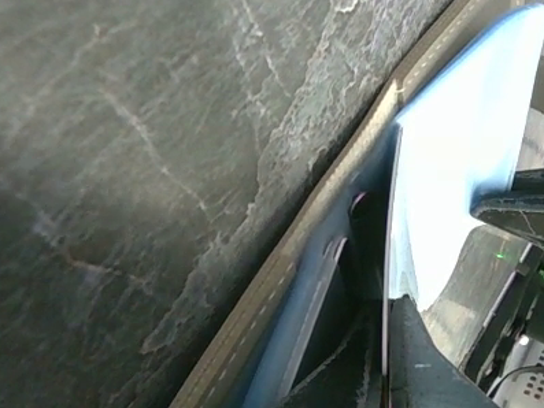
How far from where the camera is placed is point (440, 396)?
0.077 metres

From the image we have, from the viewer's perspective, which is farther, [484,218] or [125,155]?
[484,218]

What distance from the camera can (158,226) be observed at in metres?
0.083

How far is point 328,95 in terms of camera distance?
0.341 feet

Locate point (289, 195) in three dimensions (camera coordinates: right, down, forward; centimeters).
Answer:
(0.4, -0.2, 10.6)

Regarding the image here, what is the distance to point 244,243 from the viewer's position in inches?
3.97

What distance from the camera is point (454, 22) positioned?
127 mm

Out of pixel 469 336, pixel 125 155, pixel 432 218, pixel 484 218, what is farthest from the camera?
pixel 469 336

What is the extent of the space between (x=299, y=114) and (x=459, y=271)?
0.166m

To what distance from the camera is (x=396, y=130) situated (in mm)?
127

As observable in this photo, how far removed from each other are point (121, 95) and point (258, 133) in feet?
0.089

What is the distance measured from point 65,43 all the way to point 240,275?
0.170 feet

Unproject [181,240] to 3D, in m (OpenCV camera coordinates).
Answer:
(-0.012, 0.005, 0.088)

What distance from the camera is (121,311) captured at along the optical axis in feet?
0.273

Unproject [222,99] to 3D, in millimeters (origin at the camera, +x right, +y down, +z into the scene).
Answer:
(-6, -14, 83)

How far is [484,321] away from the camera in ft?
1.171

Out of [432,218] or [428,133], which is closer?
[428,133]

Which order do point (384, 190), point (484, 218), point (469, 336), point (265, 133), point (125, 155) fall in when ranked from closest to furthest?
point (125, 155) < point (265, 133) < point (384, 190) < point (484, 218) < point (469, 336)

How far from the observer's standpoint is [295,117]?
0.323 feet

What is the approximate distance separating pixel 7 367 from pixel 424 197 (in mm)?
115
